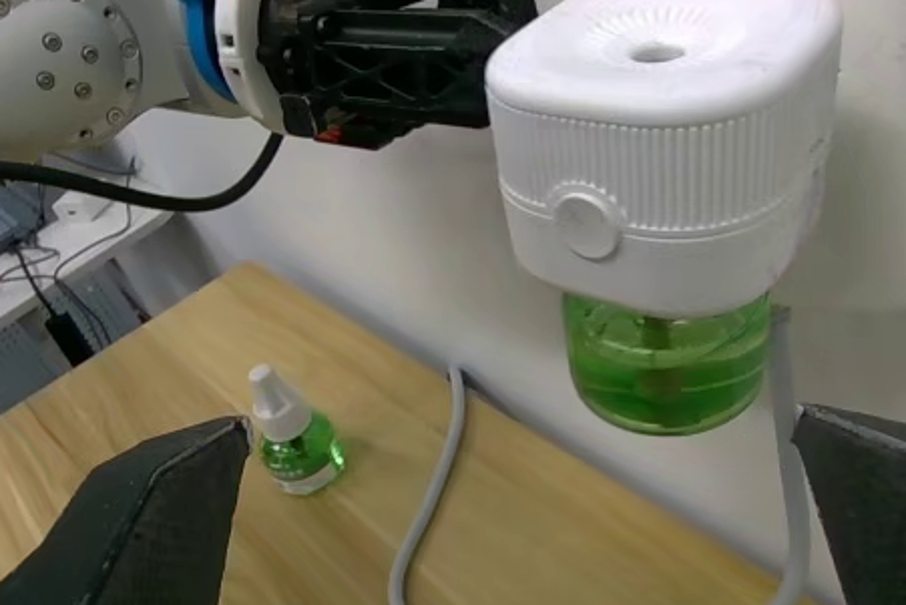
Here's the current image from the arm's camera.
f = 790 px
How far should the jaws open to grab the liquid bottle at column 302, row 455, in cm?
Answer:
3.6 cm
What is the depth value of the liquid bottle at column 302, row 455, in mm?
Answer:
432 mm
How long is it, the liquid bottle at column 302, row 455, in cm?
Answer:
7.7 cm
